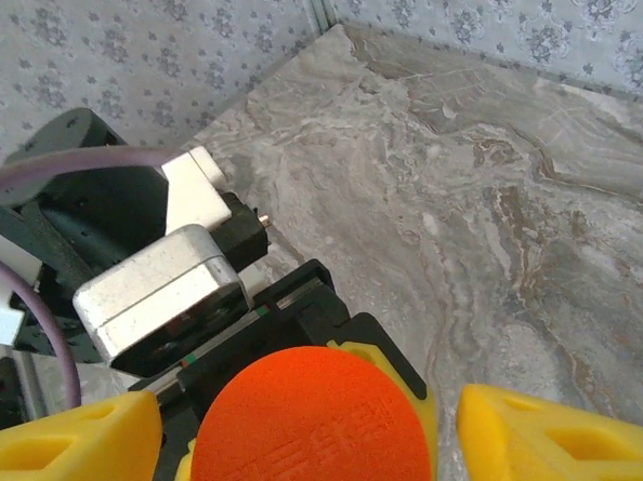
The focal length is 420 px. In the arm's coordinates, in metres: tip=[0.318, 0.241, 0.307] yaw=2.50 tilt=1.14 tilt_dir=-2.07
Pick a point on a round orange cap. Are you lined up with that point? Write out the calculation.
Round orange cap: pixel (313, 431)
Where the gripper would land if lowered straight down: (308, 407)
Offset right in the picture ≈ 0.002 m
Offset up in the picture ≈ -0.006 m
Picture right, in the arm's axes = (cos(yaw), sin(yaw)) = (cos(2.50), sin(2.50)) = (-0.801, 0.598)
Picture up, in the arm's axes = (-sin(yaw), cos(yaw)) = (-0.598, -0.801)
Move = offset right × picture right + offset up × picture up = 0.002 × (-0.801, 0.598) + (-0.006) × (-0.598, -0.801) = (0.002, 0.006) m
Target = tip + move = (0.318, 0.241) + (0.002, 0.006) = (0.320, 0.247) m
Length of the move = √(0.002² + 0.006²) = 0.006 m
Lined up (within 0.02 m)? 0.006 < 0.02, so yes
